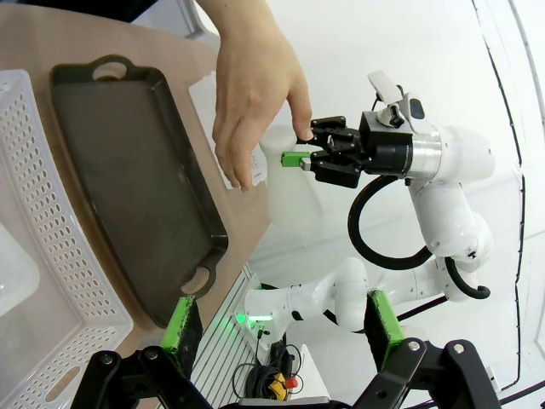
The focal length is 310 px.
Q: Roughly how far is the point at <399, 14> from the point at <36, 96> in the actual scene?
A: 1.540 m.
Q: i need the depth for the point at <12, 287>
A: 0.164 m.
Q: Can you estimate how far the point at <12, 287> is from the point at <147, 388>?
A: 0.166 m.
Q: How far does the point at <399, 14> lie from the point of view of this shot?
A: 1.221 m.
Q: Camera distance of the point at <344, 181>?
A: 0.407 m.
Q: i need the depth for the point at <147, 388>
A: 0.088 m.
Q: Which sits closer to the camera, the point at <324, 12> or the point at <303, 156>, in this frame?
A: The point at <303, 156>.
